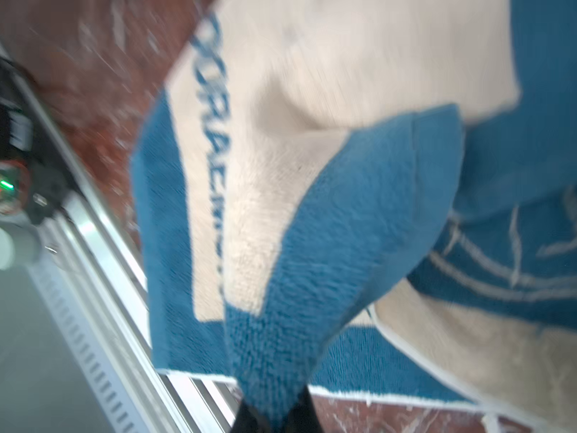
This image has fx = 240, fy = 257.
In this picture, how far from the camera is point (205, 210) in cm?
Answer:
21.2 cm
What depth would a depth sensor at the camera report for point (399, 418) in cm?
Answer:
18.3 cm
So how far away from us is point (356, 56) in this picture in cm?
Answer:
16.0 cm
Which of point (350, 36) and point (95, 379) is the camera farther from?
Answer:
point (95, 379)
